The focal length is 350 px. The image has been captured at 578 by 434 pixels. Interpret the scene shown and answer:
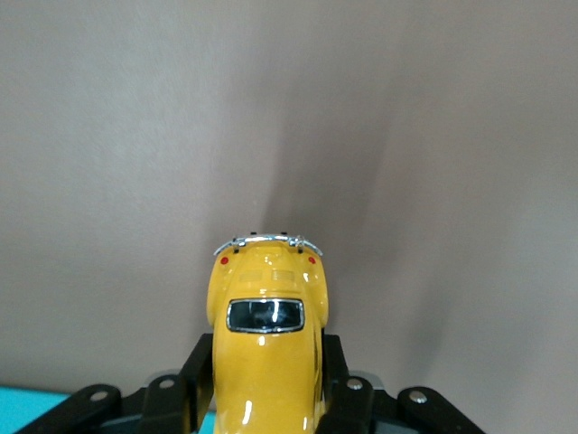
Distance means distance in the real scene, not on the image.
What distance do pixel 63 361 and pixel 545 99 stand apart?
0.361 m

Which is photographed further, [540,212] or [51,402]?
[540,212]

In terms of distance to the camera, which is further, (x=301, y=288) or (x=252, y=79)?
(x=252, y=79)

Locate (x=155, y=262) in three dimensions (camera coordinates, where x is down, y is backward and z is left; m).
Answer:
(0.026, -0.221, 0.086)

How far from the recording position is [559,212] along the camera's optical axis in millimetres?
250

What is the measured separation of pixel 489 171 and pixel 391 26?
11.4cm

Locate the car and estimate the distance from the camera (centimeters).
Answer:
(265,316), 12.0 centimeters

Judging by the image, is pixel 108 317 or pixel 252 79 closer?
pixel 252 79

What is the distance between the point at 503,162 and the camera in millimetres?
235

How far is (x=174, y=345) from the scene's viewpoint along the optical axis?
236 millimetres

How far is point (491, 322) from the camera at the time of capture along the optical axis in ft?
0.871

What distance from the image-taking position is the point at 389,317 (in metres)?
0.253

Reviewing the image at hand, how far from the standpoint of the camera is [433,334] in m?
0.261

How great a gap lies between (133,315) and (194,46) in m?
0.170

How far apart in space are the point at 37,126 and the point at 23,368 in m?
0.156

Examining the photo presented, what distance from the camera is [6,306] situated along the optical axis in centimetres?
21.5

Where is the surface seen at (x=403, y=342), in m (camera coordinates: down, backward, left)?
(0.090, -0.259, -0.083)

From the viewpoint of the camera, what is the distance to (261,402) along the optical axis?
0.116 metres
